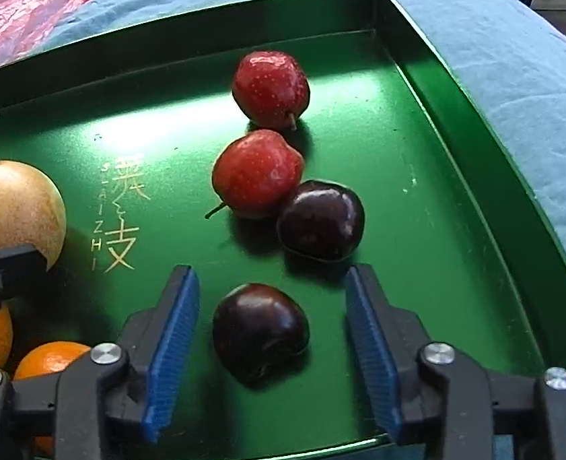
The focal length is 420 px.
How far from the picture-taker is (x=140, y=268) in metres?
0.153

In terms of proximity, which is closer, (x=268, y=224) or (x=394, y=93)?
(x=268, y=224)

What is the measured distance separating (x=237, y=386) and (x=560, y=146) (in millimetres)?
168

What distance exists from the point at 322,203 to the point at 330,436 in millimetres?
75

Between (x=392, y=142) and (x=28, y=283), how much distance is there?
0.520ft

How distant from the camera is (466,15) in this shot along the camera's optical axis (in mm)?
233

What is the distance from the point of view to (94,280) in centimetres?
15.1

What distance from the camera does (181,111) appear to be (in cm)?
20.3

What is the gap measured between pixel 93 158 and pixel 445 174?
16.6cm

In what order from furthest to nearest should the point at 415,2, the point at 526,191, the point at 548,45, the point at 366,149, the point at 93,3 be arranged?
1. the point at 93,3
2. the point at 415,2
3. the point at 548,45
4. the point at 366,149
5. the point at 526,191

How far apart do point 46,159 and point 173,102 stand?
77 mm

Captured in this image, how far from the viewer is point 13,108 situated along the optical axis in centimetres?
22.6

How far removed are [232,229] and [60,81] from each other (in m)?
0.163

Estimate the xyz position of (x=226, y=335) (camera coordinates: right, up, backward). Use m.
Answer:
(-0.016, -0.032, -0.119)

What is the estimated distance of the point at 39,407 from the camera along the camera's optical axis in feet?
0.216

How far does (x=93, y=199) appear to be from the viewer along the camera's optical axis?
17.5 centimetres

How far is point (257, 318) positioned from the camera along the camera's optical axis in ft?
0.380

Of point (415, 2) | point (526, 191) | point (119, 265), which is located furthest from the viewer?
point (415, 2)

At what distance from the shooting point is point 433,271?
14.2 cm

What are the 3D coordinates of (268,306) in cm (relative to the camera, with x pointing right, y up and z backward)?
(-0.4, -2.2, -11.9)

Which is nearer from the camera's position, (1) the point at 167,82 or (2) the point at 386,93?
(2) the point at 386,93

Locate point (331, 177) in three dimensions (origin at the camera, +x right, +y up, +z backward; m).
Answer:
(0.020, 0.022, -0.170)

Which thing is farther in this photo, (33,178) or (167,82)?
(167,82)
